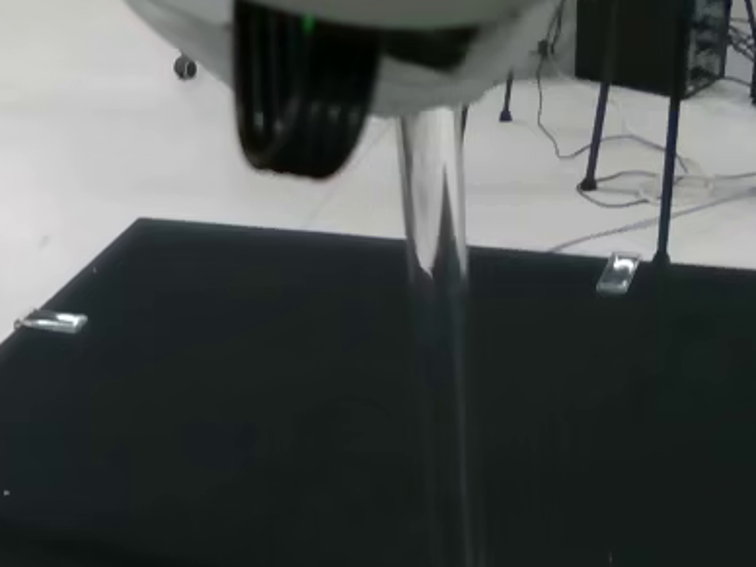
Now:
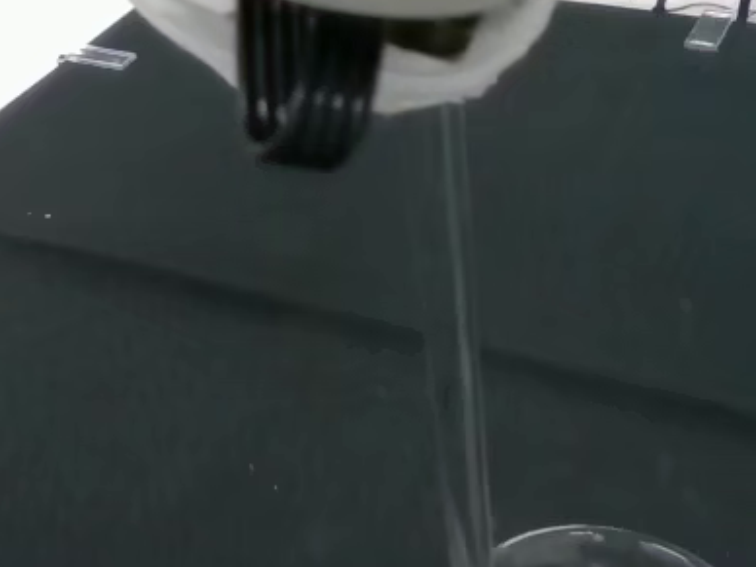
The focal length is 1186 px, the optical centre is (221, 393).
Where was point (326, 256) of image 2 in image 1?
[274, 525]
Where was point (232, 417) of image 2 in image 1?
out of view
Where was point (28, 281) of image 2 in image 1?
out of view
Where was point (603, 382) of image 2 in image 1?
out of view
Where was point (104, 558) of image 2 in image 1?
out of view
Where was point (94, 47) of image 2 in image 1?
[48, 311]
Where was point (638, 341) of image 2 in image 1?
out of view
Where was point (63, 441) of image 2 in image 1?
out of view
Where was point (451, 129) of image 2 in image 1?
[385, 387]
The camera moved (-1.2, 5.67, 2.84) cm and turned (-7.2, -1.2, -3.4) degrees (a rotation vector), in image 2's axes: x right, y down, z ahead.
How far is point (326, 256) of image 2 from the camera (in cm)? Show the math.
Same point in image 1: (274, 525)
Lens distortion: small
Without the rotation = (274, 525) rotated by (7.2, 1.2, 3.4) degrees = (295, 379)
Shift in y = 379 - 256 = 123 px
Pixels from centre = 379 - 393 = -14 px
Depth = (focal length * move down - pixels from centre * move ahead) / shift = (1186 * 5.67 - (-14) * 2.84) / 123 = (6724.62 - (-39.76)) / 123 = 6764.38 / 123 = 55.0 cm
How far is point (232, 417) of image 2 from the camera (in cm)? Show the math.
Same point in image 1: out of view, so can't triangulate
Estimated depth ~ 46.7 cm
